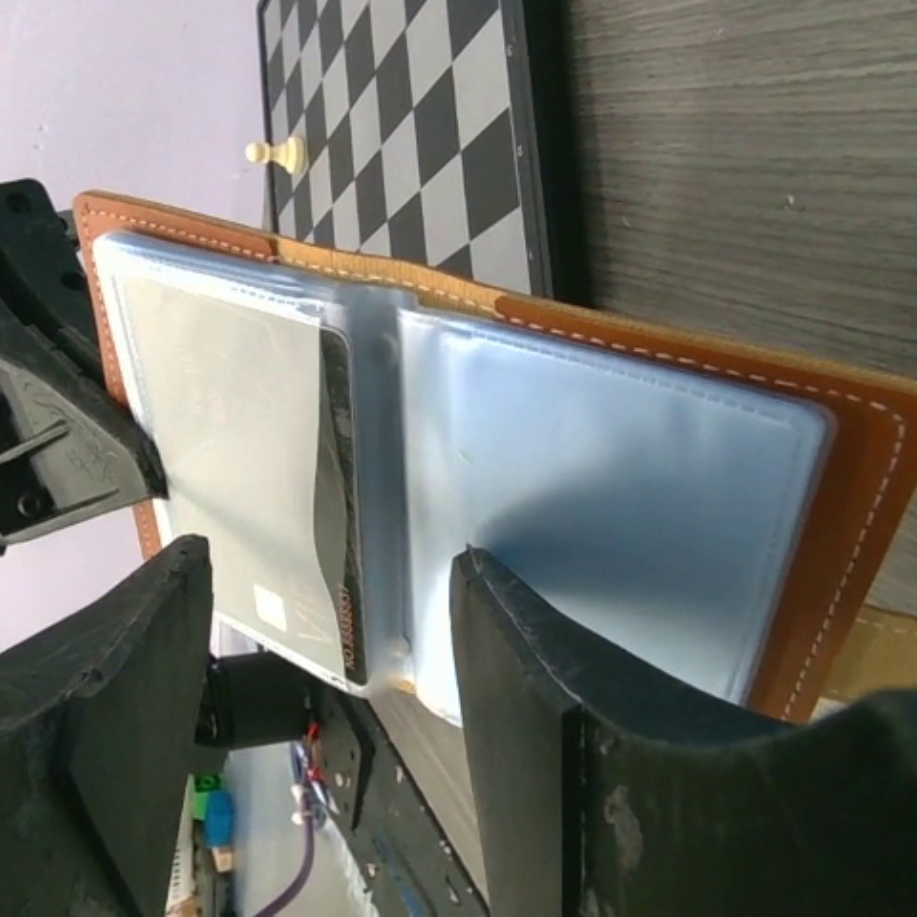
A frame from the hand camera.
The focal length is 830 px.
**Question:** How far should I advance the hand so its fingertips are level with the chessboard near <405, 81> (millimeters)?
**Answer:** 267

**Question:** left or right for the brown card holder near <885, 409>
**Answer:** right

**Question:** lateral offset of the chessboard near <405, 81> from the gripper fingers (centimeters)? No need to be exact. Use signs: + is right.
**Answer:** +3

